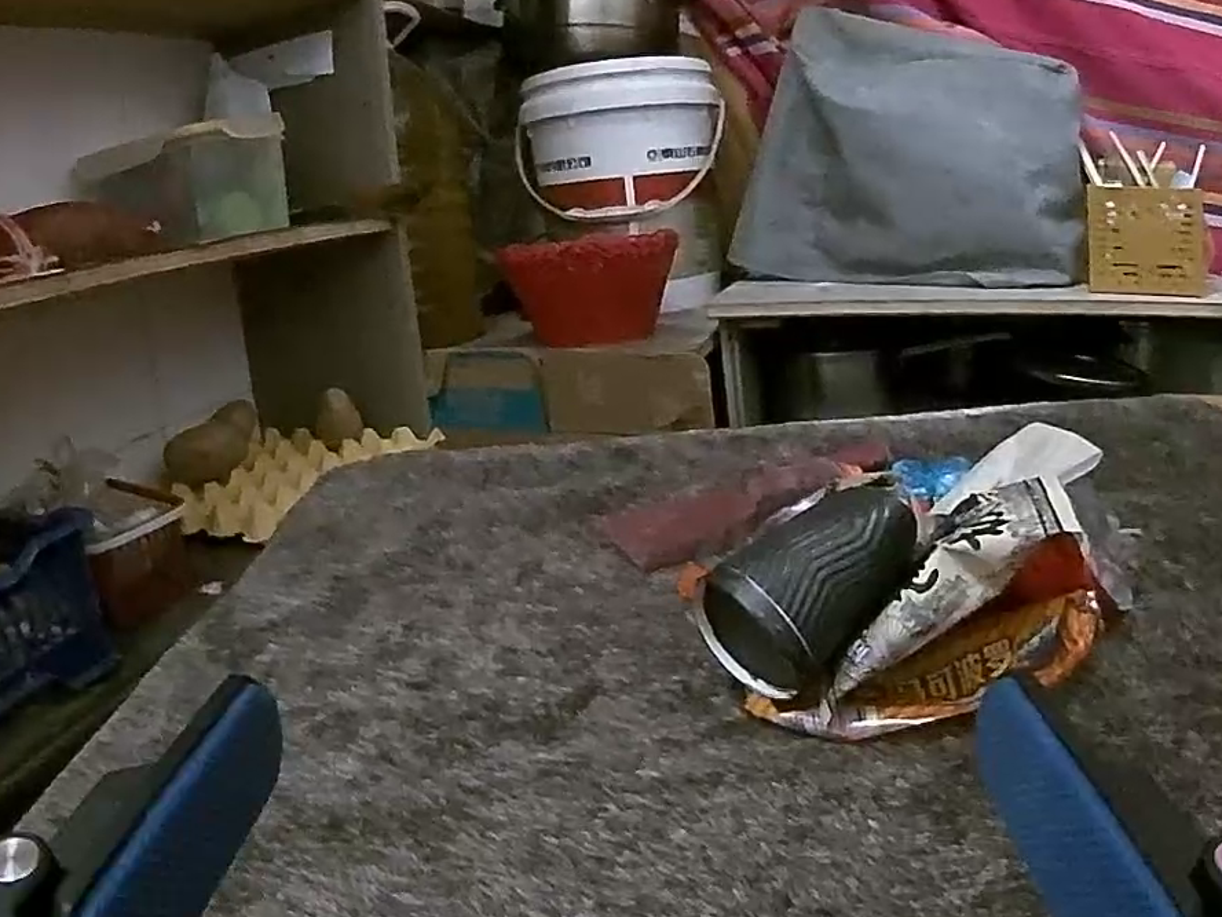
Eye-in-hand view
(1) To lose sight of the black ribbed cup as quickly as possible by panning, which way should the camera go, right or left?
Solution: Left.
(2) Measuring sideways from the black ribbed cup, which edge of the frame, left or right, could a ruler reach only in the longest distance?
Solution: Left.
